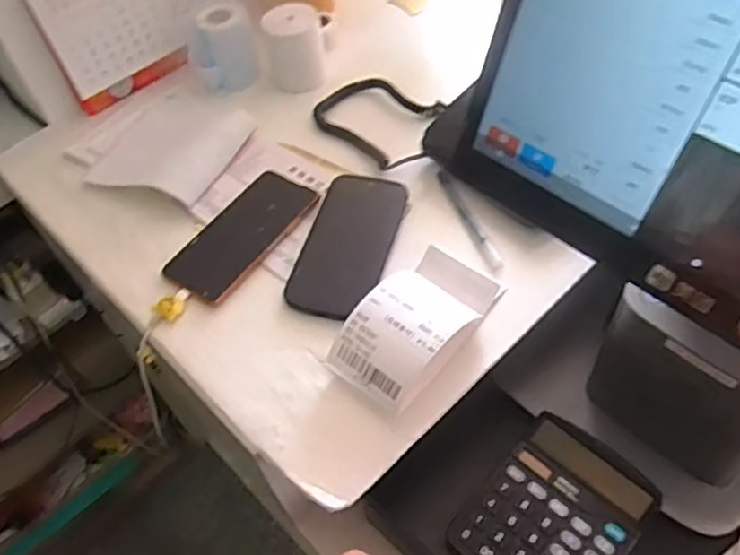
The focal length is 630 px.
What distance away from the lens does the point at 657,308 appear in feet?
1.551

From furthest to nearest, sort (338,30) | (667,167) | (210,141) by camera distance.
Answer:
(338,30), (210,141), (667,167)

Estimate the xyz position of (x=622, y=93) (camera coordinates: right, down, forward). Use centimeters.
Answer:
(15.3, -11.1, 39.0)

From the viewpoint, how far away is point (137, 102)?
79.2 cm

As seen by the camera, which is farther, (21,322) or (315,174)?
(21,322)

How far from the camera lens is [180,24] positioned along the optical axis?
31.19 inches

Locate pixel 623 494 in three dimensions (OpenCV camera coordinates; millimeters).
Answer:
(207, 178, 514)

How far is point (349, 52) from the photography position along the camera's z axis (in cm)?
82.0

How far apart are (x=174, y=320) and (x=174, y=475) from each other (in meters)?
0.976

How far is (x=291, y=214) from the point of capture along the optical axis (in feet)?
2.124

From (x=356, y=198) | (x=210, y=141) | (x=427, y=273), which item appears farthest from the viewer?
(x=210, y=141)

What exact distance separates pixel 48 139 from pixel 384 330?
0.510 m

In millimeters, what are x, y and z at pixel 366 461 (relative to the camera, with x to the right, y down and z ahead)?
(-3, 145, 495)

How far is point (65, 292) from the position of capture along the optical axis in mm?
937

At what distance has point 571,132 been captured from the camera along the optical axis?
0.419m

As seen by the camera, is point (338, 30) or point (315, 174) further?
point (338, 30)

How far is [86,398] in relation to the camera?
1.081m

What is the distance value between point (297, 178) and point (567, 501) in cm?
41.4

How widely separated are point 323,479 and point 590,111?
1.066ft

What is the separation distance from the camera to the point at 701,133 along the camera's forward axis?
364 mm

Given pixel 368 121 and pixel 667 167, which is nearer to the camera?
pixel 667 167

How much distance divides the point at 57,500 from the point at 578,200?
115.7 cm

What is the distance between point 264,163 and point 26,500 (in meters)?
0.913
